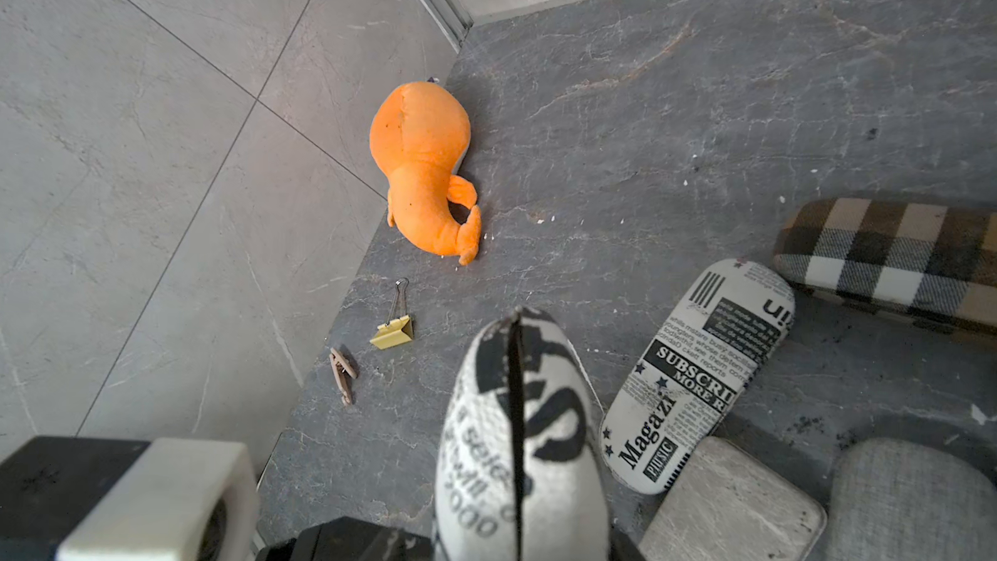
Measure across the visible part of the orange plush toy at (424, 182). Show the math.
Actual size ≈ 18.2 cm
Edges: (413, 83), (433, 253)
Apparent size = √((433 − 413)² + (253 − 83)²) = 171 px
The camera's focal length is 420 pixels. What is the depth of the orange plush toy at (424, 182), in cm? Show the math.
Distance from the camera = focal length × actual size ÷ apparent size = 420 × 18.2 ÷ 171 = 44.7 cm
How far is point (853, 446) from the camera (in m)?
0.226
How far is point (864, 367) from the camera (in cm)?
25.1
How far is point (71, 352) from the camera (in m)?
0.441
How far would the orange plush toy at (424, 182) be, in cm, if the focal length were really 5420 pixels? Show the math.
Distance from the camera = focal length × actual size ÷ apparent size = 5420 × 18.2 ÷ 171 = 576.9 cm
